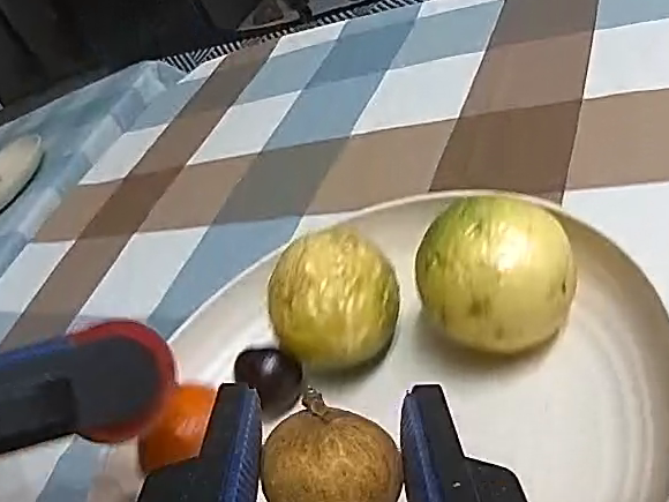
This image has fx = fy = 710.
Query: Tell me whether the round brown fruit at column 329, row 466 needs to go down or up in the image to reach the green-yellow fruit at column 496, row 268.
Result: up
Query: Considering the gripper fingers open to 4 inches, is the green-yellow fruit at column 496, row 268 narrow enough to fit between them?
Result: yes
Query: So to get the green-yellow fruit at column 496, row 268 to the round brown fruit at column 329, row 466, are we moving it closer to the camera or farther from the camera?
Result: closer
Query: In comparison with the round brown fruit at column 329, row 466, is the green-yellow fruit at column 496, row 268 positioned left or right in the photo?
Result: right
